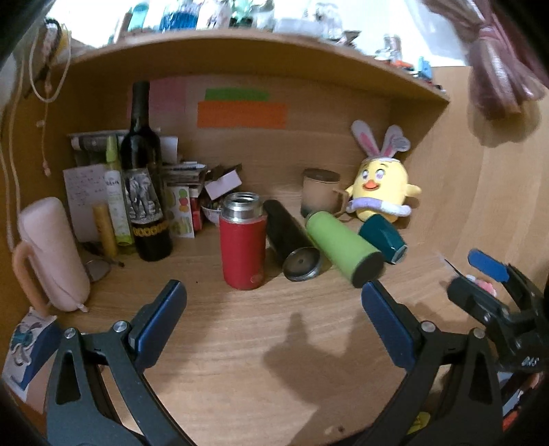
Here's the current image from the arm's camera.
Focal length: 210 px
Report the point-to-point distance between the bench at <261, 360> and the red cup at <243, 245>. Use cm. 13.6 cm
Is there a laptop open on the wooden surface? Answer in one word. No
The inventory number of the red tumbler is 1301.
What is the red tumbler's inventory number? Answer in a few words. It is 1301.
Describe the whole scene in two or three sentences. A wooden work surface with a curved shelf above it holds a group of colourful cylindrical tumblers, bottles and a plush toy. Black gripper parts with blue pads reach in from the lower edges of the view. More bottles and assorted items crowd the left side and the shelf on top.
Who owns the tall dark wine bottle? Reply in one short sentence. I can't tell from the photo who owns it.
